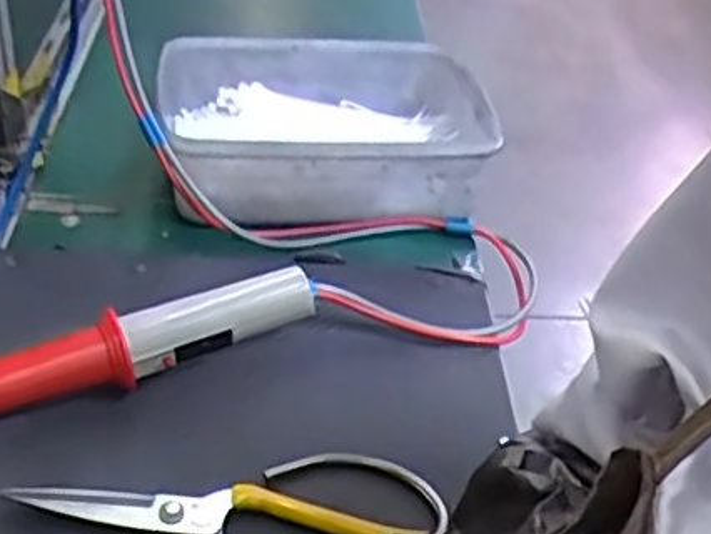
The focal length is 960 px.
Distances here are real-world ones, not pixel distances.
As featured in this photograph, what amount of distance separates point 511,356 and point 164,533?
23.0 cm

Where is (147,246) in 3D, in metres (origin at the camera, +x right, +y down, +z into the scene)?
(-0.131, -0.013, 0.604)

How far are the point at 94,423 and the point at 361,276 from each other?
0.626ft

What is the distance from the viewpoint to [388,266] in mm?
613

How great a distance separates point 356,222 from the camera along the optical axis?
25.00 inches

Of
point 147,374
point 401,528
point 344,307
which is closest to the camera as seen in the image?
point 401,528

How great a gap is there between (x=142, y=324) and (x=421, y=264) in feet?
0.646

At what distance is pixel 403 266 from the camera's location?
2.011 ft

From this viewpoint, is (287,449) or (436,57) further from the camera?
(436,57)

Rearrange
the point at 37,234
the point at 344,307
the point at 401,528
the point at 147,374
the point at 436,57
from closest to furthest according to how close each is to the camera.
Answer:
the point at 401,528
the point at 147,374
the point at 344,307
the point at 37,234
the point at 436,57

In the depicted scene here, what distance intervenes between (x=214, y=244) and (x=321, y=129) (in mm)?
171

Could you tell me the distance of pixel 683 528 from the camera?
21.2 centimetres

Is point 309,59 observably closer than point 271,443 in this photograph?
No

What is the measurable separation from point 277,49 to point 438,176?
0.579ft

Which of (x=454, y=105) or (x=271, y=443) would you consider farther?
(x=454, y=105)

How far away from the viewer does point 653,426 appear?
0.280 meters

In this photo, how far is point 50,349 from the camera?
475 mm

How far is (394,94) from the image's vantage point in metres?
0.751

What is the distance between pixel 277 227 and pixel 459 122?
169 millimetres

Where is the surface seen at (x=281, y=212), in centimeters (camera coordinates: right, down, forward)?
(-4.8, -3.5, 62.3)

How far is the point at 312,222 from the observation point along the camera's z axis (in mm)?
632

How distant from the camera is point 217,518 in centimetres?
43.6

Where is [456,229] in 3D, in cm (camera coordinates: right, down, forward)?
(6.8, -2.5, 64.6)
